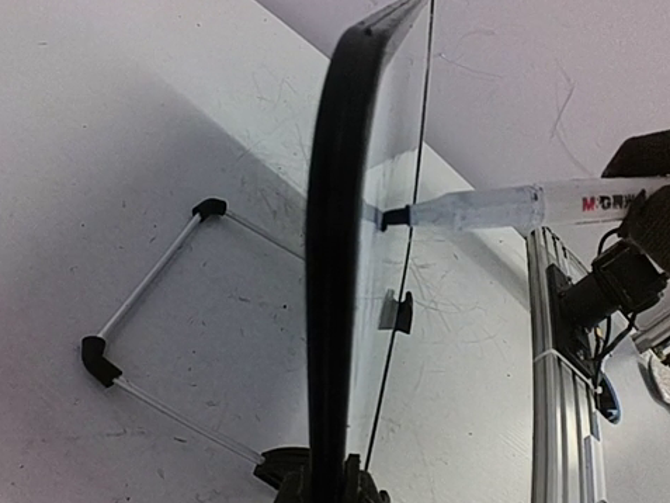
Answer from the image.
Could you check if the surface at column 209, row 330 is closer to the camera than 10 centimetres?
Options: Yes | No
No
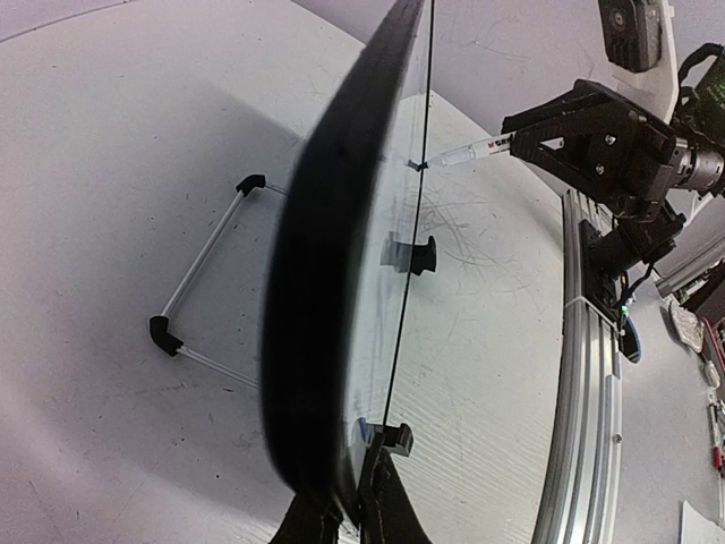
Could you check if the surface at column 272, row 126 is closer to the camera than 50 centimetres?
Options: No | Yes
Yes
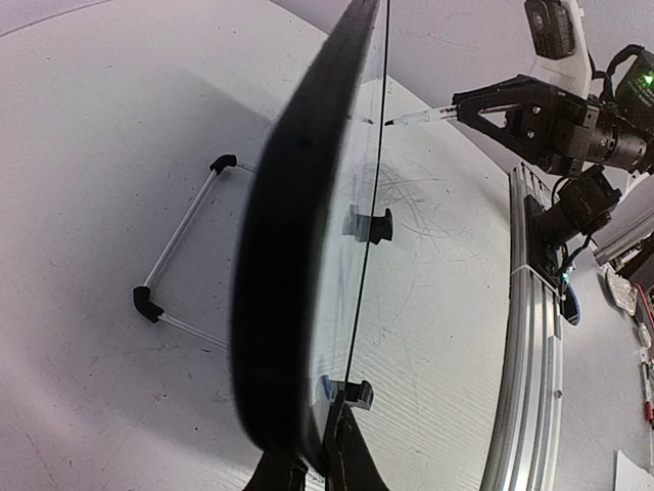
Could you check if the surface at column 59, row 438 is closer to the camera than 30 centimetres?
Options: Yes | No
Yes
